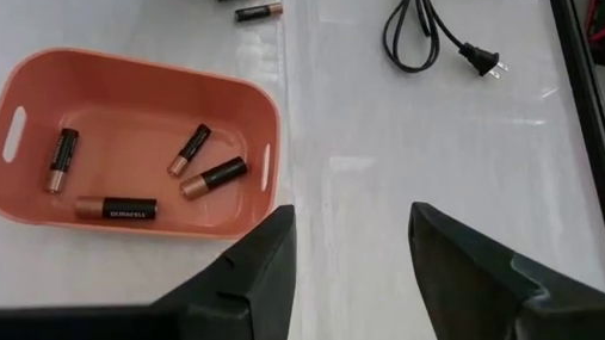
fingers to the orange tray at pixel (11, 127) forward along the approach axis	13 cm
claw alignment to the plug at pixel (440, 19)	11 cm to the right / 5 cm up
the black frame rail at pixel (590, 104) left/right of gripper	Right
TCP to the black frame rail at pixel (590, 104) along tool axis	33 cm
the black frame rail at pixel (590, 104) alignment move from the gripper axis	29 cm to the right / 4 cm down
